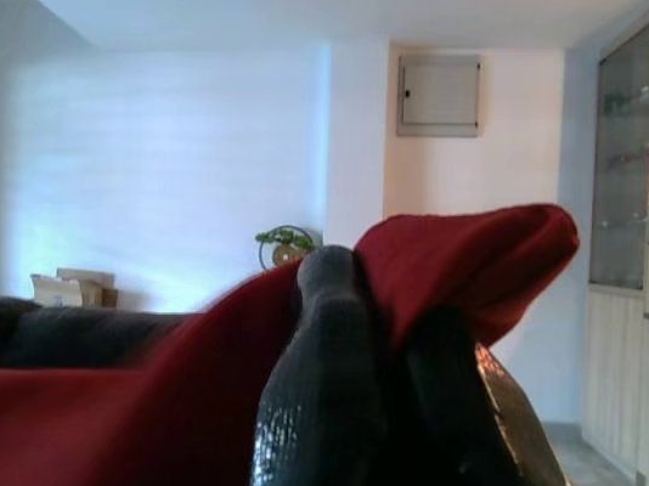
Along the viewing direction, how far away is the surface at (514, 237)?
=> Around 2.7 inches.
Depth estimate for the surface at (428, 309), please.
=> Around 2.6 inches.
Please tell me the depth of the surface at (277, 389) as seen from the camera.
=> Around 2.4 inches.
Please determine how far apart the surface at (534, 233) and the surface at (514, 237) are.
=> Around 0.1 inches.
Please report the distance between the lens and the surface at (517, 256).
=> Around 2.7 inches.
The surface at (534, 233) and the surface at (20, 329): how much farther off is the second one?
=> Around 27.2 inches.
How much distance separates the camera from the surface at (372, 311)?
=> Around 2.8 inches.
